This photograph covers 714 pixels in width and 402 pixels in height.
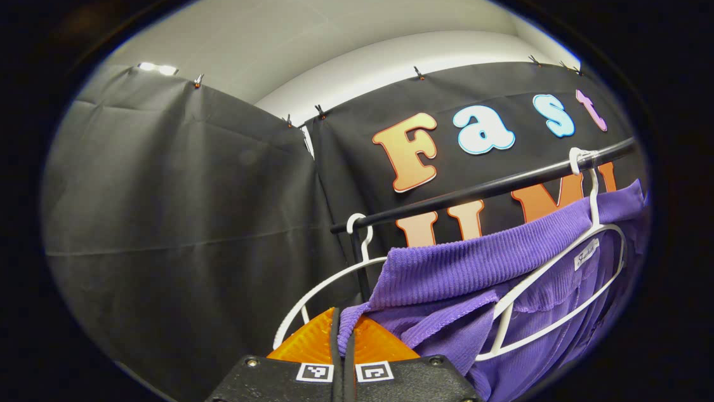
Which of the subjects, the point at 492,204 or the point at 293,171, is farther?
the point at 293,171

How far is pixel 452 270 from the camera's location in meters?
0.127

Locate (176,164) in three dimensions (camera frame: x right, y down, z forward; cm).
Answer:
(-42.3, -11.2, 33.2)

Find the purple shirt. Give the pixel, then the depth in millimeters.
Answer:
[445,281], 125 millimeters

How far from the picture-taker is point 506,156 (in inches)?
22.34

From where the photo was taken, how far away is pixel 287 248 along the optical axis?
58.6cm

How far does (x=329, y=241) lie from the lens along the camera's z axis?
32.31 inches

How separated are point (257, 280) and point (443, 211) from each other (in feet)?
2.125

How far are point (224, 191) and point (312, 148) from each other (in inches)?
24.99

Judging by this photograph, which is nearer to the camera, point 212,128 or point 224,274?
point 224,274

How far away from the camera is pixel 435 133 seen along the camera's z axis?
707 mm

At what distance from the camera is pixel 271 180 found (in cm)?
65.6

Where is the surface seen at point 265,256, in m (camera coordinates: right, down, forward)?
(-0.248, 0.171, 0.492)

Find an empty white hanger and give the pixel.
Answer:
[322,284]

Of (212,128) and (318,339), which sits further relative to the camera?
(212,128)

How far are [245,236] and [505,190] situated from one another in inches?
21.54

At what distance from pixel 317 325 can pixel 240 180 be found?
21.60 inches

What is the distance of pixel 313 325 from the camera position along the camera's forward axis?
105 mm

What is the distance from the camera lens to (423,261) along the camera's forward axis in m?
0.127

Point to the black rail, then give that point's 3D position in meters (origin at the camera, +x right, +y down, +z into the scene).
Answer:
(483, 190), at (0.142, -0.015, 0.196)
